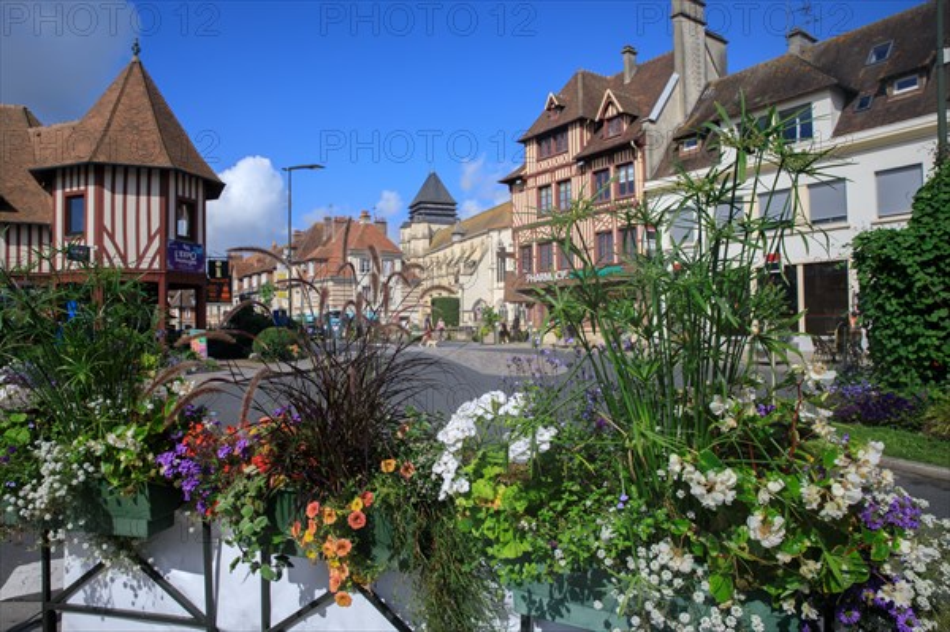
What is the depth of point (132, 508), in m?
2.54
